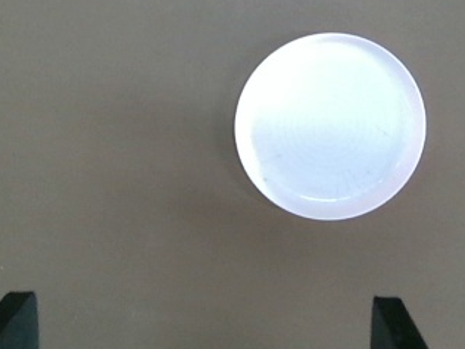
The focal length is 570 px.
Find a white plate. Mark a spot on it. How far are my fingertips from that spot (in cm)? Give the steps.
Where the fingertips would meet: pixel (210, 310), depth ≈ 16.4 cm
White plate: pixel (330, 122), depth ≈ 56.2 cm
Forward = object depth - fingertip depth = 56.2 - 16.4 = 39.8 cm
Right of the fingertips ≈ 9.2 cm
Down from the fingertips ≈ -4.0 cm
Straight-line distance = √(forward² + right² + down²) = √(39.8² + 9.2² + (-4.0)²) = 41.0 cm
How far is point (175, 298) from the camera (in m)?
0.602
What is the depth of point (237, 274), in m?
0.596
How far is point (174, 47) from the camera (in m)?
0.565
